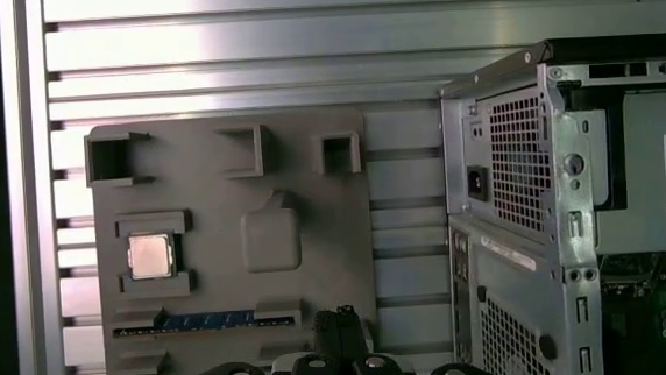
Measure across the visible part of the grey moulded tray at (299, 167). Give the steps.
Physical size ≈ 21.8 cm
Opposite edges: (99, 258), (370, 233)
Size in pixels = √((370 - 99)² + (258 - 233)²) = 272 px
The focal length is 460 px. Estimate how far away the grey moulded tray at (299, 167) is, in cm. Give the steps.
Distance = focal length × physical size / size in pixels = 460 × 21.8 / 272 = 36.9 cm
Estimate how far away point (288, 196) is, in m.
0.368
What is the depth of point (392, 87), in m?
0.377
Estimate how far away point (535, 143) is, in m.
0.253
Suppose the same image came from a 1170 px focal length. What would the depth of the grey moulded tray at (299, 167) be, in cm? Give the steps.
Distance = focal length × physical size / size in pixels = 1170 × 21.8 / 272 = 93.8 cm
